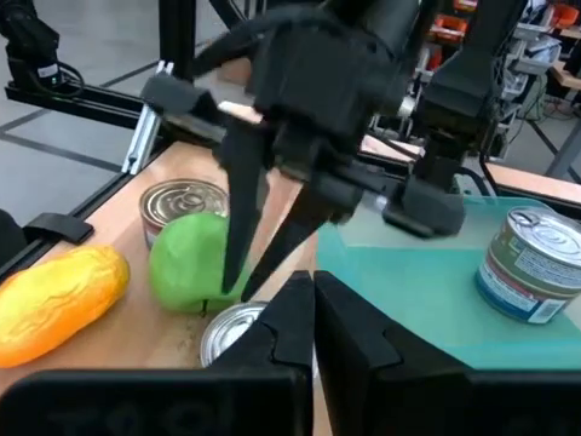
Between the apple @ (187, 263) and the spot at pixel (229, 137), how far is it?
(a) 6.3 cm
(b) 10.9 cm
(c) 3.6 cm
b
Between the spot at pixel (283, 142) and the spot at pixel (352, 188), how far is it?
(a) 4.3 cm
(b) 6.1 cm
a
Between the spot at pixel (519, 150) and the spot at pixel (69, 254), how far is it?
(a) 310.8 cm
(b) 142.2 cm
a
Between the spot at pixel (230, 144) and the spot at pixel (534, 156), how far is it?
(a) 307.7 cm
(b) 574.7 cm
a
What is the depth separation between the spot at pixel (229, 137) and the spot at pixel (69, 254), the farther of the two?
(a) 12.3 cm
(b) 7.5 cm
b
